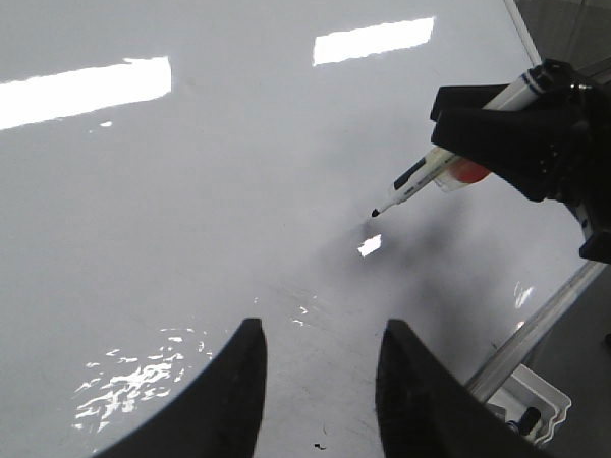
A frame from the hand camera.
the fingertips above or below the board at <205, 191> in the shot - Below.
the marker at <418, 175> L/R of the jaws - Right.
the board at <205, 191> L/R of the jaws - Left.
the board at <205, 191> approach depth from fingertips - 18 centimetres.
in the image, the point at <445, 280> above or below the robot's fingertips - Above.
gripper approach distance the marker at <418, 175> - 21 centimetres.
